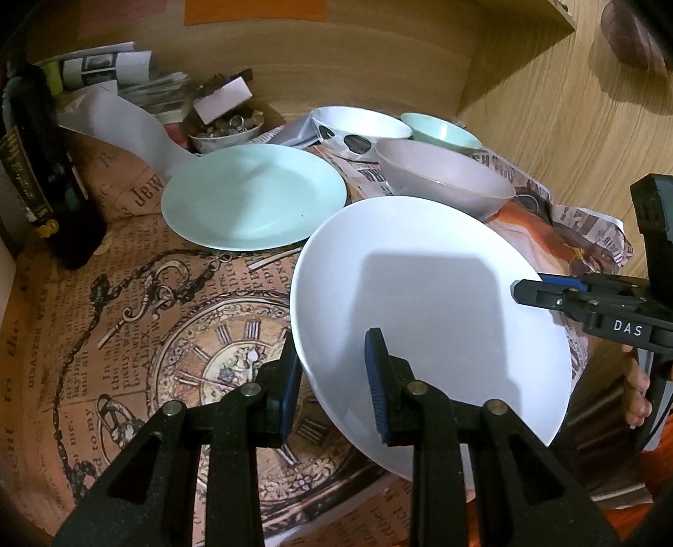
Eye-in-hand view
Question: Guess how far the point at (315, 53) is from the lens. [centimetres] Digits only.
Answer: 30.4

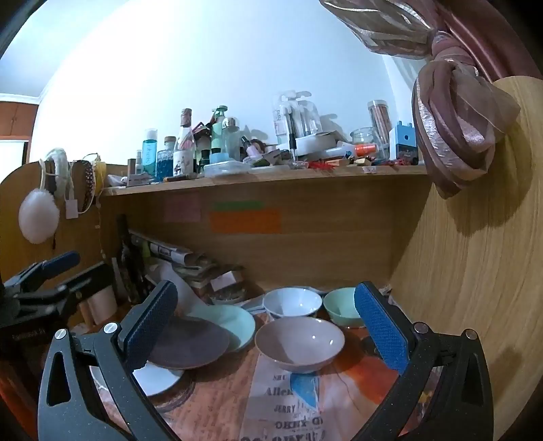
Question: Guess how far the point at (185, 239) is from the lens. [centimetres] Digits only.
Answer: 63.2

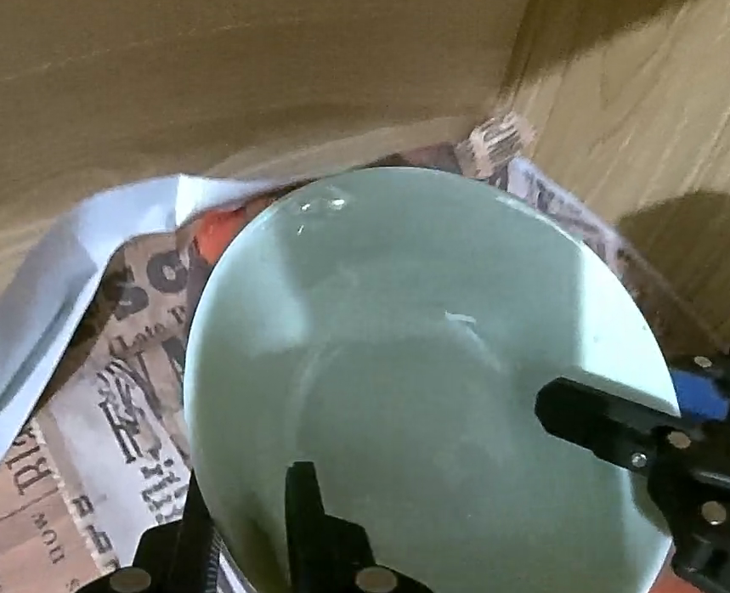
Question: Guess how far the point at (564, 156) is from the lens. [centimetres] Digits only.
Answer: 32.7

